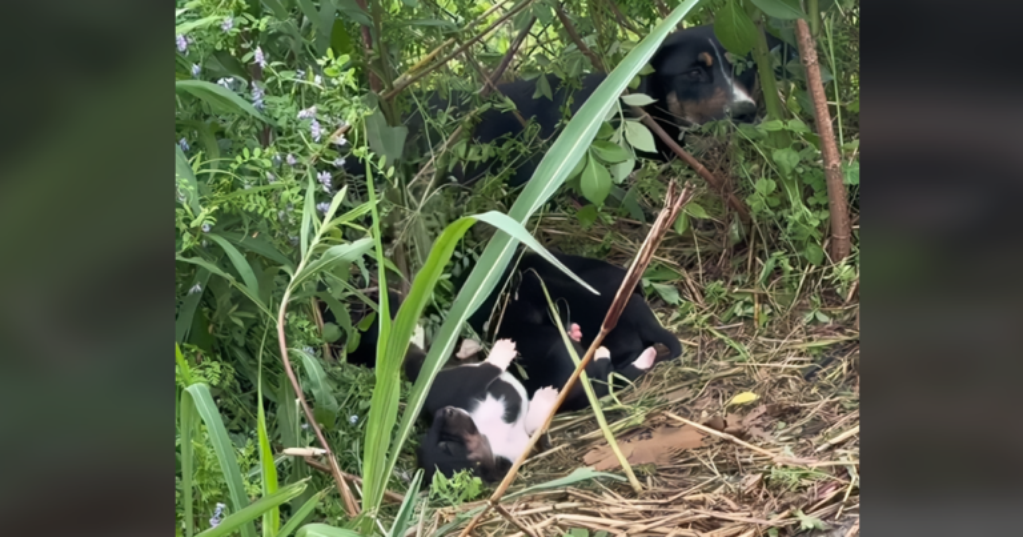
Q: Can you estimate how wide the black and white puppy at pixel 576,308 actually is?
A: 0.14 m
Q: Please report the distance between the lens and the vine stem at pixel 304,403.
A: 1.41 m
